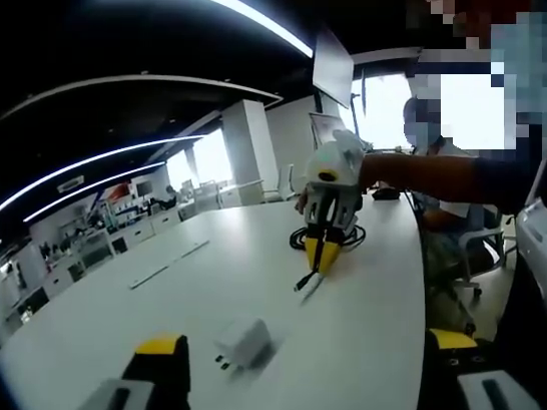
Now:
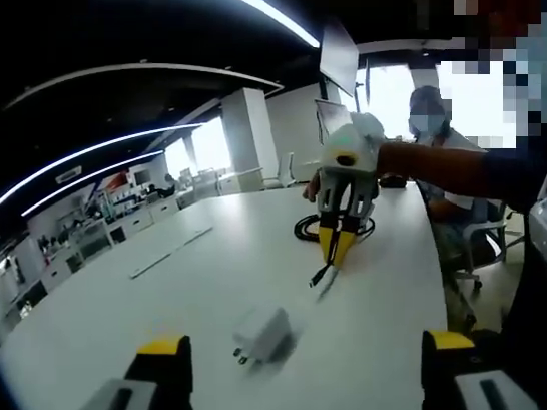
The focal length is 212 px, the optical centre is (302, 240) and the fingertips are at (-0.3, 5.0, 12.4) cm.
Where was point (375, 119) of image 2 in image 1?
[353, 136]
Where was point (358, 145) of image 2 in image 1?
[338, 162]
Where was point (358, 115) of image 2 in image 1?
[338, 132]
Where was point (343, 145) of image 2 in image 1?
[323, 163]
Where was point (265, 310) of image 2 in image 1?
[244, 322]
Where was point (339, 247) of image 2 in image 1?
[323, 256]
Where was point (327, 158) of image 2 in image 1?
[311, 174]
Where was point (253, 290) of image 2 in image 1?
[243, 301]
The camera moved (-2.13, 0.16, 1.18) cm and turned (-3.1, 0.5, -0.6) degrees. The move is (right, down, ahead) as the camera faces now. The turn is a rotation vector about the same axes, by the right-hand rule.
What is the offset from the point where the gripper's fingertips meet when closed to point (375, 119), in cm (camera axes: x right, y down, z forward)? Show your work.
Same point in image 1: (353, 136)
Lens distortion: too large to triangulate
Depth: about 23.1 cm
Right of the camera: about 9.5 cm
Down from the camera: about -15.6 cm
From the fingertips = (right, down, depth) - fingertips = (9.5, -15.6, 23.1) - (-0.3, 5.0, 12.4) = (9.8, -20.6, 10.7) cm
Between the fingers? no
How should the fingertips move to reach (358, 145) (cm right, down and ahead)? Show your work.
Same point in image 1: (338, 162)
Lens distortion: too large to triangulate
Depth: about 23.8 cm
Right of the camera: about 6.9 cm
Down from the camera: about -11.7 cm
From the fingertips = (right, down, depth) - fingertips = (6.9, -11.7, 23.8) - (-0.3, 5.0, 12.4) = (7.2, -16.7, 11.4) cm
Between the fingers? no
